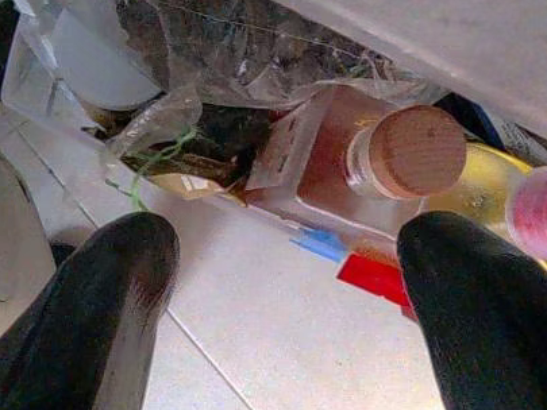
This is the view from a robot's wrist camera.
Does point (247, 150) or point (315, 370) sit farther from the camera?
Point (315, 370)

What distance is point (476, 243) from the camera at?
~86 mm

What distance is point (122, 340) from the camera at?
~70 mm

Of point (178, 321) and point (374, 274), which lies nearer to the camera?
Point (374, 274)

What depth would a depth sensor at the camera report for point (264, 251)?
~646 mm

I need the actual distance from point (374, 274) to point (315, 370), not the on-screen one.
~332 mm

